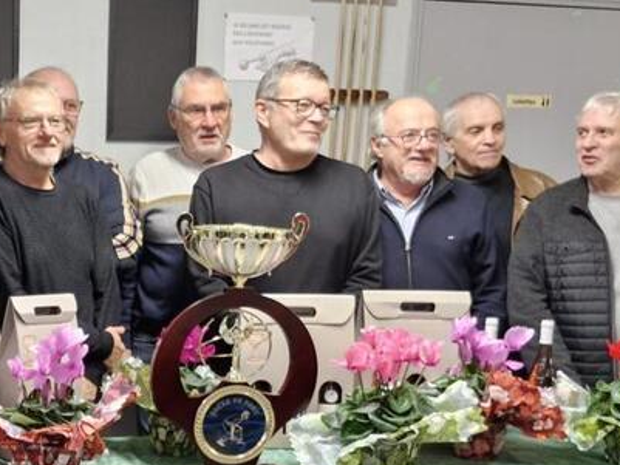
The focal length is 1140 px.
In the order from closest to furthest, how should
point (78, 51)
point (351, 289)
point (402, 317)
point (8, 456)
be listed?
point (8, 456) < point (402, 317) < point (351, 289) < point (78, 51)

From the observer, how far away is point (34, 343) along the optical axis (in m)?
2.07

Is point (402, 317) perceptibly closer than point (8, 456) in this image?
No

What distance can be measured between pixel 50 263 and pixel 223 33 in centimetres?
177

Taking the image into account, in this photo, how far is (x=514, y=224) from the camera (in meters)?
3.43

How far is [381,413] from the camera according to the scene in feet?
7.05

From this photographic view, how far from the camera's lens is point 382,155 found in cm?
328

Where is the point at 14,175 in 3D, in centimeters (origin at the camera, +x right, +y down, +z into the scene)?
(-69, -14, 261)

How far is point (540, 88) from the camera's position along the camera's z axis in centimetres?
464

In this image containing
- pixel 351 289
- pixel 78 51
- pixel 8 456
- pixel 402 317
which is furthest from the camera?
pixel 78 51

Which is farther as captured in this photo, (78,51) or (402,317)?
(78,51)

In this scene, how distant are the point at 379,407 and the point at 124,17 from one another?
226 cm

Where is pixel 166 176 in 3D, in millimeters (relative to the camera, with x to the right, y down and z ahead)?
(-432, -168, 3427)

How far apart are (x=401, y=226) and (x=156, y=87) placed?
1.27 meters

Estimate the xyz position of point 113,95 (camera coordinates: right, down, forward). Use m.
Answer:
(-0.69, -0.49, 4.00)

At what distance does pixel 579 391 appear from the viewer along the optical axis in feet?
8.18

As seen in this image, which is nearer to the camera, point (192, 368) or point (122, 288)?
point (192, 368)

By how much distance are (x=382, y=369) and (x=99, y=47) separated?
7.23 ft

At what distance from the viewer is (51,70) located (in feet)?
11.5

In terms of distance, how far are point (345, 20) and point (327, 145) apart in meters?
0.46

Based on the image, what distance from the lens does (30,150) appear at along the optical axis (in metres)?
2.55

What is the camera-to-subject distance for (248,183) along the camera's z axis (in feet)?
9.61

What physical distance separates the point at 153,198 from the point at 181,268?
26cm
